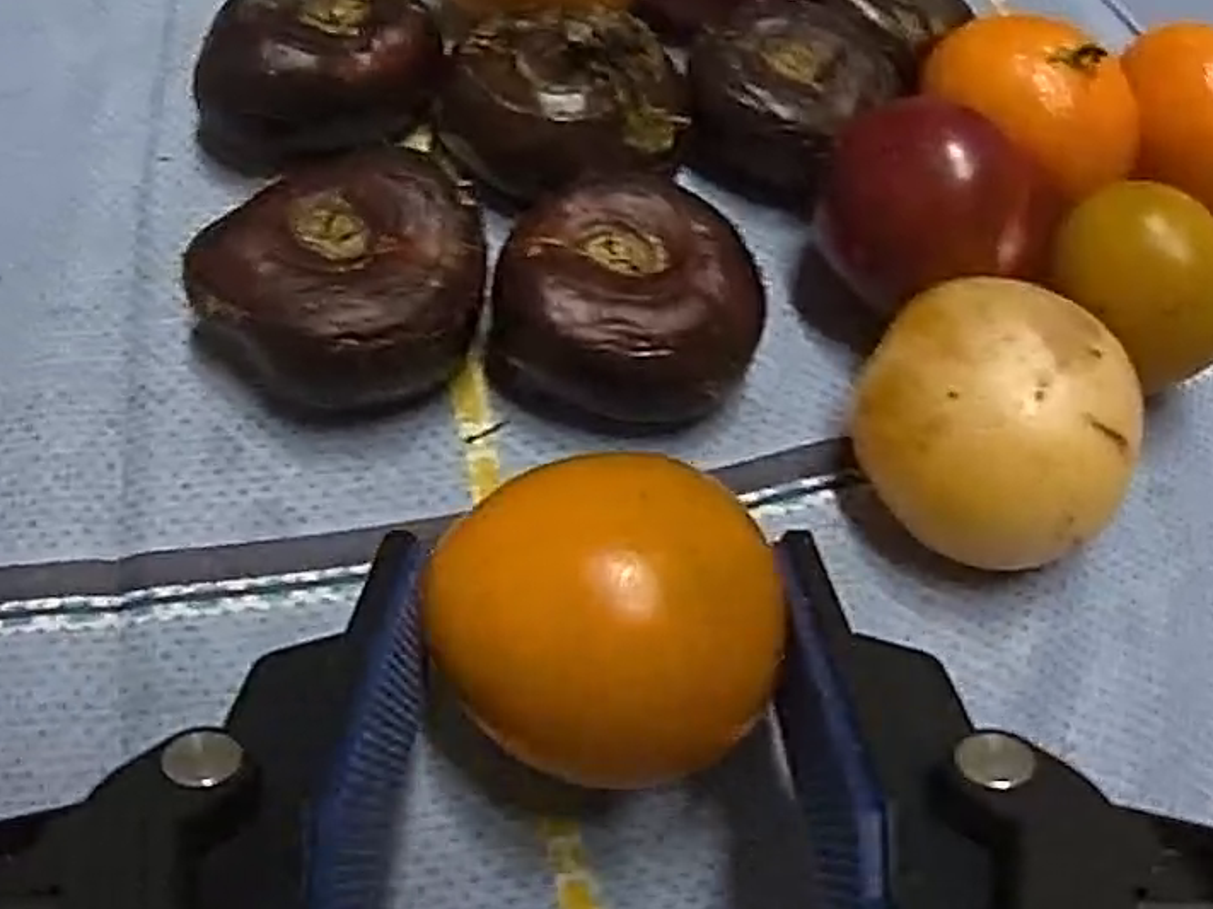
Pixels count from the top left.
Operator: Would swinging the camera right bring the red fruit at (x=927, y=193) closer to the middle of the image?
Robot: yes
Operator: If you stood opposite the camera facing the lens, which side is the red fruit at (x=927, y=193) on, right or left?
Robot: left
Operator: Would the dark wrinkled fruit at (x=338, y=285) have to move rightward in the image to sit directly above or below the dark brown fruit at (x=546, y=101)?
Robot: yes
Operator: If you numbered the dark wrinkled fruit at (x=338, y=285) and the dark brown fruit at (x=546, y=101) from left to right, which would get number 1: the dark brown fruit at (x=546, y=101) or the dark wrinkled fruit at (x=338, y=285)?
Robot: the dark wrinkled fruit
